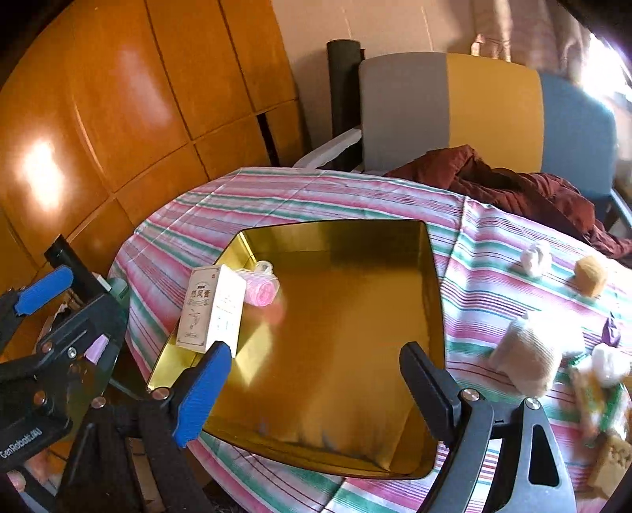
the gold tin tray @ <340, 316> depth from viewpoint (centimetres): 27.5
3D dist the point at <417, 141> to the pink roll @ <263, 290> (centimetres): 85.8
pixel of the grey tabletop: grey tabletop not found
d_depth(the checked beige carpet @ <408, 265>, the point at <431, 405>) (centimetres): not in the image
white box (x, y): <211, 312>
